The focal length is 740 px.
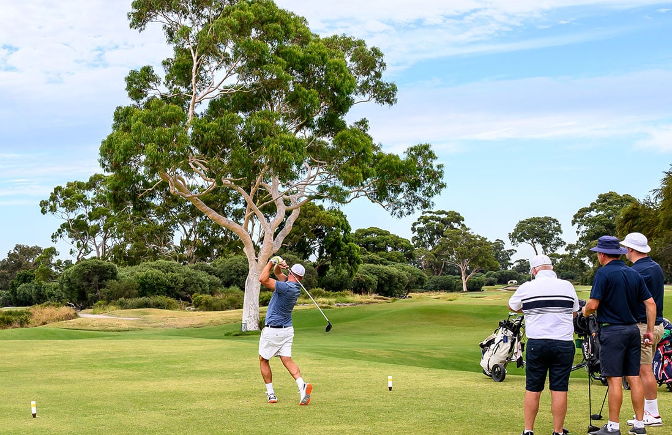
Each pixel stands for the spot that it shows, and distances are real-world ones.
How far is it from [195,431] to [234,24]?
27340mm

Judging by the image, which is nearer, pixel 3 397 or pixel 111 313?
pixel 3 397

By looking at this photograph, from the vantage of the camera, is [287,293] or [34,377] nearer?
[287,293]

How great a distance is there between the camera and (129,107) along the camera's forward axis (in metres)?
34.9

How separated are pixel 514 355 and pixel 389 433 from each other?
583 centimetres

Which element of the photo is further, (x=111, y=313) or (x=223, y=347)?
(x=111, y=313)

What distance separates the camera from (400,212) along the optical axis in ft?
131

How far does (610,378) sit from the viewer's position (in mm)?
8651

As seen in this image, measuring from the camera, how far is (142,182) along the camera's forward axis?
37.0 m

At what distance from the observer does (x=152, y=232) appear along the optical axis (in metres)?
78.5

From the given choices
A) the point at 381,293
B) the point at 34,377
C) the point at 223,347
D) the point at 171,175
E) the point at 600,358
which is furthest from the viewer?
the point at 381,293

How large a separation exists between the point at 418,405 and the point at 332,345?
14.7 metres

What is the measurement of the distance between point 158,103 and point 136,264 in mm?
47655

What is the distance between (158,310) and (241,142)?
830 inches

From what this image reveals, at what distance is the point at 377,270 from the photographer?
73341 millimetres

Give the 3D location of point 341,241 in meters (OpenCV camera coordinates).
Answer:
(0.41, 1.93, 58.40)

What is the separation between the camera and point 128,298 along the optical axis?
58.0m

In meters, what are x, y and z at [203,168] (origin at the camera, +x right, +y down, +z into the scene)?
(-6.35, -2.35, 35.37)

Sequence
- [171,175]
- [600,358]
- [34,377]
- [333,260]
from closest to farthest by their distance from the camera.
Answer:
[600,358], [34,377], [171,175], [333,260]

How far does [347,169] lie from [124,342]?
14.5 metres

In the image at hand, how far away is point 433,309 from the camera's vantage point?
144ft

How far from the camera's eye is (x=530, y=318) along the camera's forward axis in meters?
8.27

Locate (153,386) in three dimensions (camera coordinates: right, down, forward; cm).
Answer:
(-337, 313, 1361)
